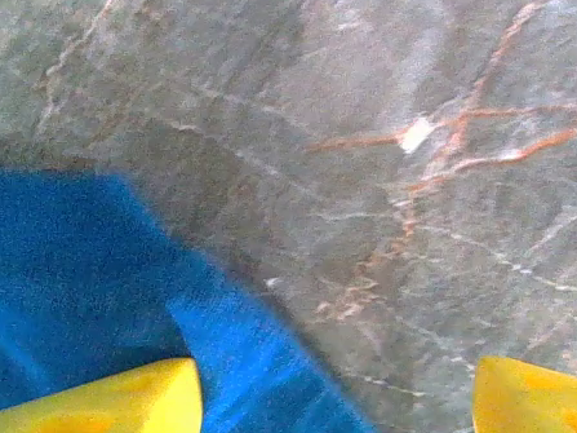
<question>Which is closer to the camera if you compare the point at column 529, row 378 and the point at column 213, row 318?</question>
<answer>the point at column 529, row 378</answer>
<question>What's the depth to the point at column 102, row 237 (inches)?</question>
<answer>around 3.6 inches</answer>
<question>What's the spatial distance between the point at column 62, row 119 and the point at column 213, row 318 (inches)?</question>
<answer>around 1.8 inches</answer>
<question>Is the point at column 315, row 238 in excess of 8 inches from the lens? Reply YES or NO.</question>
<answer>NO</answer>
